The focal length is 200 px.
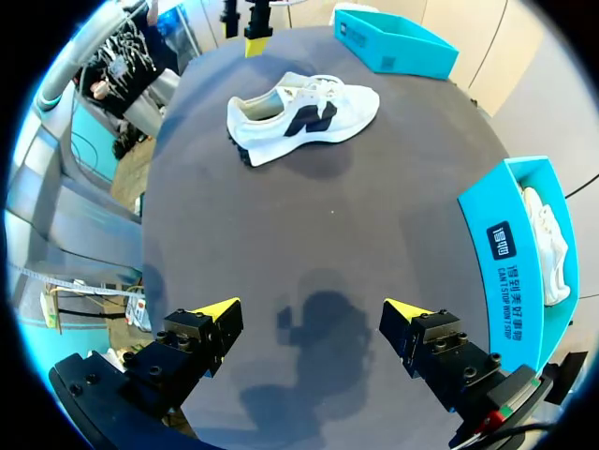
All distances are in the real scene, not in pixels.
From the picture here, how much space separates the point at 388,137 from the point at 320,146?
0.456 feet

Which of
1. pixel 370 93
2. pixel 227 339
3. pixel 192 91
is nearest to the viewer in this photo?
pixel 227 339

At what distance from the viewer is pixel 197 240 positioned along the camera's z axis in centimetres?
30.1

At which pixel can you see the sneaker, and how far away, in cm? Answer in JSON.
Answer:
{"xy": [299, 112], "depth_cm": 25.9}

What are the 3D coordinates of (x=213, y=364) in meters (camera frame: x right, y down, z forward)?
(-0.045, 0.061, 0.066)

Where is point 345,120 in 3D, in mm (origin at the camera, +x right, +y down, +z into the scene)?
(57, -191, 301)

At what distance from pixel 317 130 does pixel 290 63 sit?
36.5 cm

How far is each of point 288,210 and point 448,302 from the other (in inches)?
12.08

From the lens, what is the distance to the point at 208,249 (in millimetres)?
296

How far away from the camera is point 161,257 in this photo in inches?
11.66

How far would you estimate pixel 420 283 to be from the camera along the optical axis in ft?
0.873

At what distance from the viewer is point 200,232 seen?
305mm

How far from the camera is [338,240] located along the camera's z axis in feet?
0.953

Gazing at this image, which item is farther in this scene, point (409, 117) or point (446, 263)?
point (409, 117)

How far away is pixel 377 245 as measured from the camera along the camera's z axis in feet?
0.937

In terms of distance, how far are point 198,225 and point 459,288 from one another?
0.466 metres

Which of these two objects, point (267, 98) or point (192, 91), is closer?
point (267, 98)

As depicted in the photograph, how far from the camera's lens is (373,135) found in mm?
339
